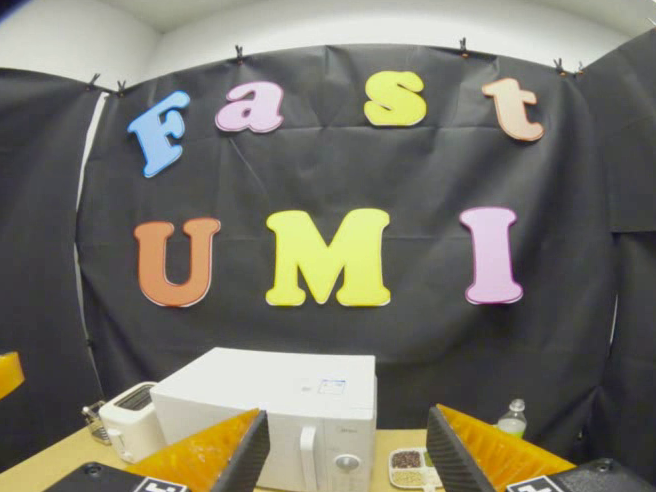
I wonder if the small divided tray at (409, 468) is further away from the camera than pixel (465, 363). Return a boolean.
false
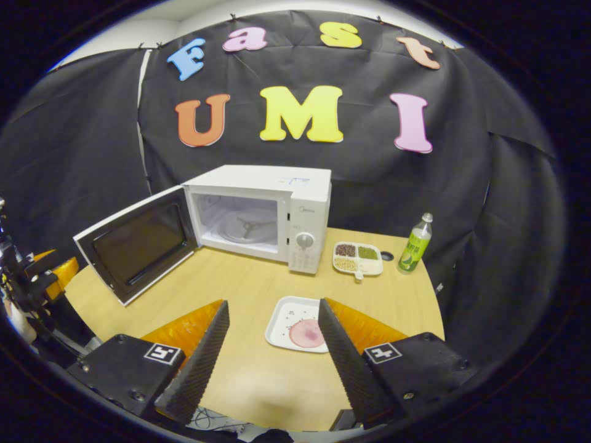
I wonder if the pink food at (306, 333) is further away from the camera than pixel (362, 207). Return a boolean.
false
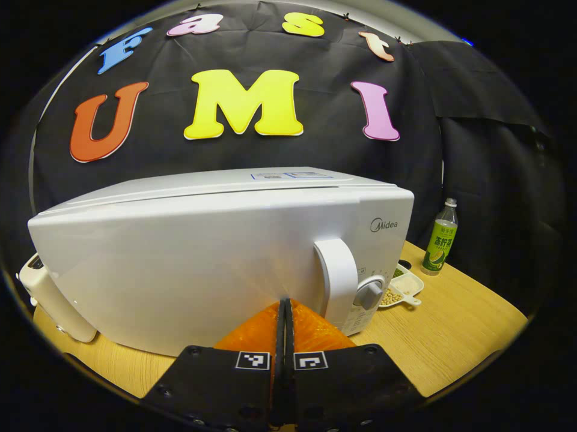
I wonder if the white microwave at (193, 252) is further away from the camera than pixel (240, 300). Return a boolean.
false
